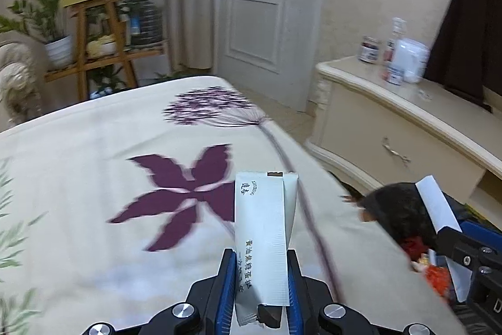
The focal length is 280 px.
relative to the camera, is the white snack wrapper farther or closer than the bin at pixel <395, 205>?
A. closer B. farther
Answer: A
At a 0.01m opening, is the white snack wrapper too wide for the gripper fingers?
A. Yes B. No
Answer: A
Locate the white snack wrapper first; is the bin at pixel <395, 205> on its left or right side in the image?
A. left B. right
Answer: B
